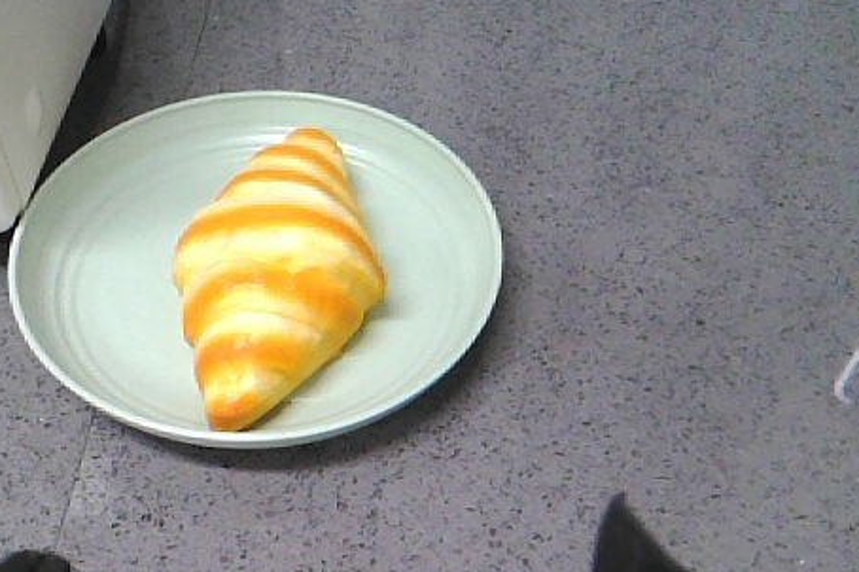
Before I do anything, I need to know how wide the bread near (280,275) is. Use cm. 7 cm
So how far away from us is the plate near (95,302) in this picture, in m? 0.39 m
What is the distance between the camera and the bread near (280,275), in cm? 34 cm
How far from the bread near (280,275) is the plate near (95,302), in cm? 9 cm
